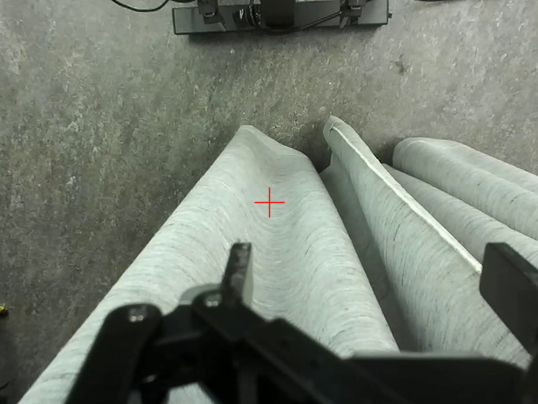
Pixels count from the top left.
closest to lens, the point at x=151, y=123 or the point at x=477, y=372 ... The point at x=477, y=372
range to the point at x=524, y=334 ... 0.13 metres
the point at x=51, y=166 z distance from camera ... 1.45 metres
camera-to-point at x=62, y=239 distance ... 1.49 metres
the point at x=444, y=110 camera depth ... 1.33 metres
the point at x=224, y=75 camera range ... 1.35 metres
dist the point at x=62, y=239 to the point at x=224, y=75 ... 0.79 metres
